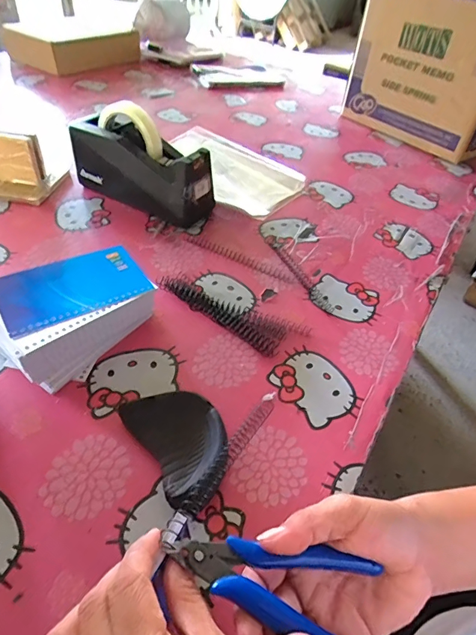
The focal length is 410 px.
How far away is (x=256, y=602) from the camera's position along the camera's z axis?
0.21 metres

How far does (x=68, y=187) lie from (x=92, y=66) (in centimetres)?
59.0

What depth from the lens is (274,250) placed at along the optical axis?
0.55m

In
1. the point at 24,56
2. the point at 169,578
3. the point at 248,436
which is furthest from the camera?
the point at 24,56

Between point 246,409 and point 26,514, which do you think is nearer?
point 26,514

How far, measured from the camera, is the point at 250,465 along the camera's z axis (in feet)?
1.13

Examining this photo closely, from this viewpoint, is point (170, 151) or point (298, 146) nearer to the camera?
point (170, 151)

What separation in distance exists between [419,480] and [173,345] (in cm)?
110.2

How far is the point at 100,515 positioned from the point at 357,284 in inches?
15.17

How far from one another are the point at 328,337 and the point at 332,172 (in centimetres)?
41.5

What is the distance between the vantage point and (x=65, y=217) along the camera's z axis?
56.5 centimetres

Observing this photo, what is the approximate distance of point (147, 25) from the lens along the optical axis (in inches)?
48.03

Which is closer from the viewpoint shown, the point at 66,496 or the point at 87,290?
the point at 66,496

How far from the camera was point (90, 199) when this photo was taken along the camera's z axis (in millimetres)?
606

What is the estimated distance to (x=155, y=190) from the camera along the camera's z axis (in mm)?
555

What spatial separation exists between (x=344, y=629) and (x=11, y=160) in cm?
64.5

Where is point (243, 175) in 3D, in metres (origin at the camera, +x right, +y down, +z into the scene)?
(0.010, -0.237, 0.685)

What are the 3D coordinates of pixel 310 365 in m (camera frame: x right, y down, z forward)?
(0.075, 0.050, 0.424)

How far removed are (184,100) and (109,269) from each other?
731 mm

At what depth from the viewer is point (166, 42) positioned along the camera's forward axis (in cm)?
124.6

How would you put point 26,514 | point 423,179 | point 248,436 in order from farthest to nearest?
point 423,179 > point 248,436 > point 26,514

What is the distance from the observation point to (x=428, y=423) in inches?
54.67

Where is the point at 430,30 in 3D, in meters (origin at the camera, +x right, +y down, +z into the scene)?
(0.353, -0.524, 0.754)
